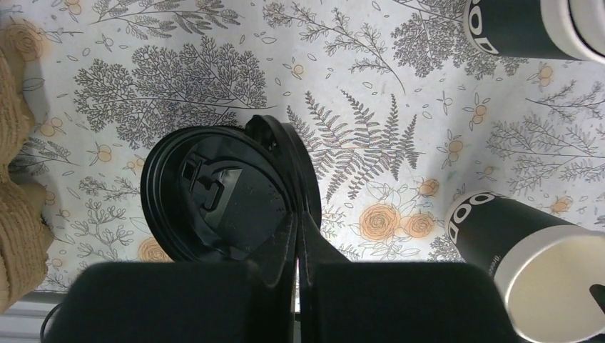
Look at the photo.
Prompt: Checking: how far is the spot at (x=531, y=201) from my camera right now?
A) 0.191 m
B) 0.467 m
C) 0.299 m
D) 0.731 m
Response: C)

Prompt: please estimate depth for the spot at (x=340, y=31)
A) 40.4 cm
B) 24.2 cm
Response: B)

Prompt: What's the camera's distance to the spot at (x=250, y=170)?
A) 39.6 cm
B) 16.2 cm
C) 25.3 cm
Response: B)

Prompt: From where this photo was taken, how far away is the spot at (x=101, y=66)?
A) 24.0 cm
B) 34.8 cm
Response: A)

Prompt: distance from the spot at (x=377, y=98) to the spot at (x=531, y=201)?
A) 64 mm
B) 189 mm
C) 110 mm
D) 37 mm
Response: B)

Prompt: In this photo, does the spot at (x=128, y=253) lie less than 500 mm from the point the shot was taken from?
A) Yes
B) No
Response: A)

